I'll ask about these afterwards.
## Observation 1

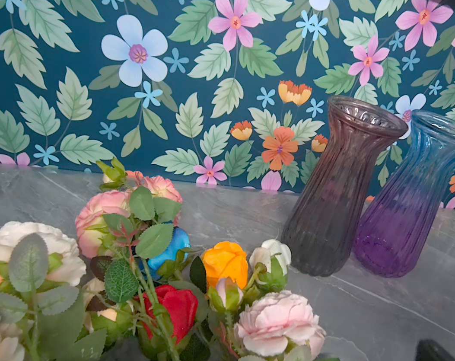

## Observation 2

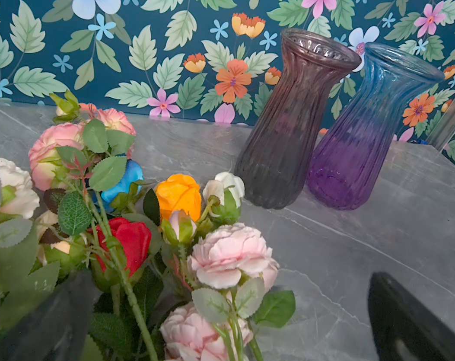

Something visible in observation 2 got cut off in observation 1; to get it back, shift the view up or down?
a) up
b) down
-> b) down
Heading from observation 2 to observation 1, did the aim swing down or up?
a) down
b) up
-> b) up
